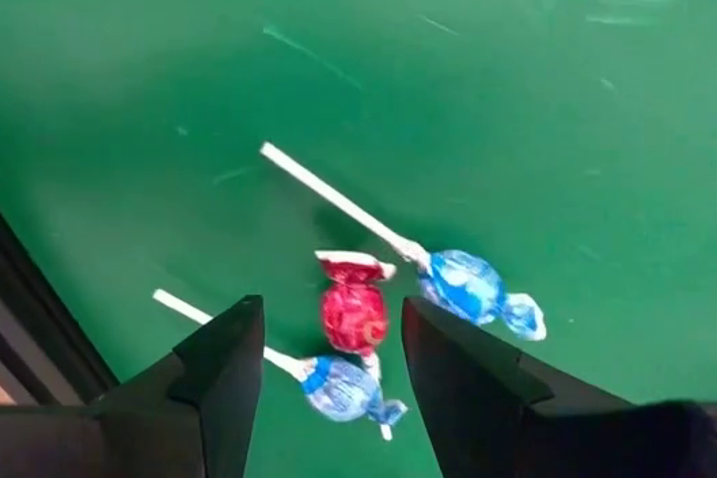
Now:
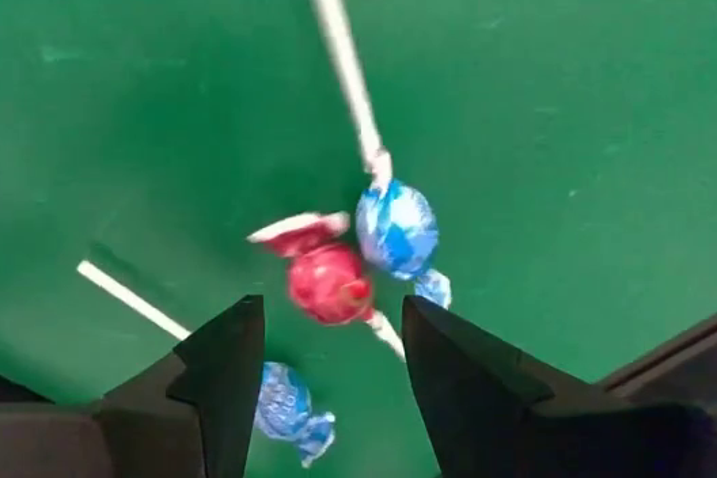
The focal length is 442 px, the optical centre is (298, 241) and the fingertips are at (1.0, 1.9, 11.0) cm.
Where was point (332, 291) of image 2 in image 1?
[357, 323]
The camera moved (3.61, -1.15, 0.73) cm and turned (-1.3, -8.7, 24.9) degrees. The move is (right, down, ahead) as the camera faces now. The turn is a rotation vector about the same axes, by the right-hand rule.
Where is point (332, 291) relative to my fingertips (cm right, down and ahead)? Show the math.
Same point in image 1: (357, 323)
Lens distortion: small
Without the rotation = (357, 323) rotated by (1.3, 8.7, -24.9) degrees = (453, 268)
Shift in x = 453 - 332 = 121 px
Pixels from centre = 453 - 298 = 155 px
Depth = (focal length × move right - pixels from centre × move ahead) / shift = (442 × 3.61 - 155 × 0.73) / 121 = (1595.62 - 113.15) / 121 = 1482.47 / 121 = 12.3 cm
Right of the camera = (x - centre x) × depth / focal length = (332 - 298) × 12.3 / 442 = 0.9 cm
Down from the camera = (y - centre y) × depth / focal length = (291 - 241) × 12.3 / 442 = 1.4 cm
From the fingertips = (right, down, depth) - fingertips = (0.9, 1.4, 12.3) - (1.0, 1.9, 11.0) = (-0.1, -0.5, 1.3) cm
Is that point where the fingertips would close? maybe
